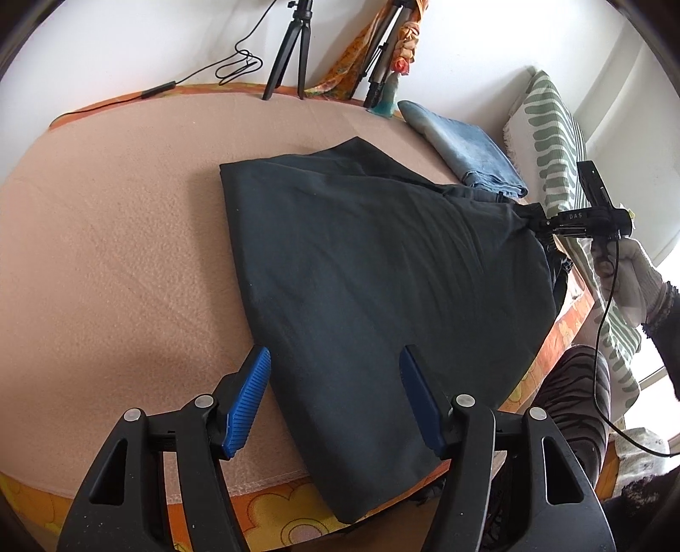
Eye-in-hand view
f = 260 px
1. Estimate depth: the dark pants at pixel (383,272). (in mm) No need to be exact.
203 millimeters.
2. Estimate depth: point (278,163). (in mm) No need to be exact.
233 millimeters.
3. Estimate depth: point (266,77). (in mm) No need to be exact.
414 millimeters.
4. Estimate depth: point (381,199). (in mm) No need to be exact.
248 millimeters.
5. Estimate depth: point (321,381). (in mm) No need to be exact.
138 millimeters.
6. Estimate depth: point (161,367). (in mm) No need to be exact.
118 millimeters.
